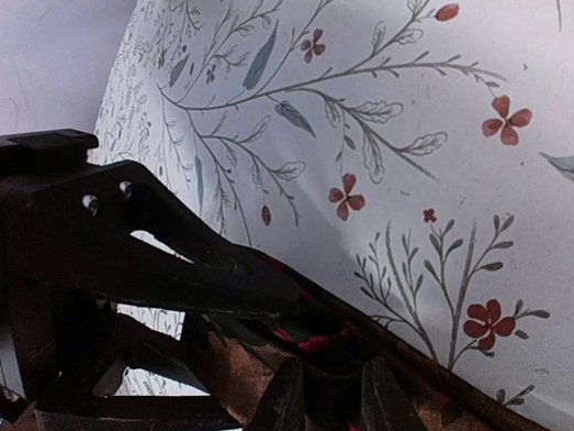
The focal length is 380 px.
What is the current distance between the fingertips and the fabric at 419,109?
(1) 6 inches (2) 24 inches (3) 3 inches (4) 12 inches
(3) 3 inches

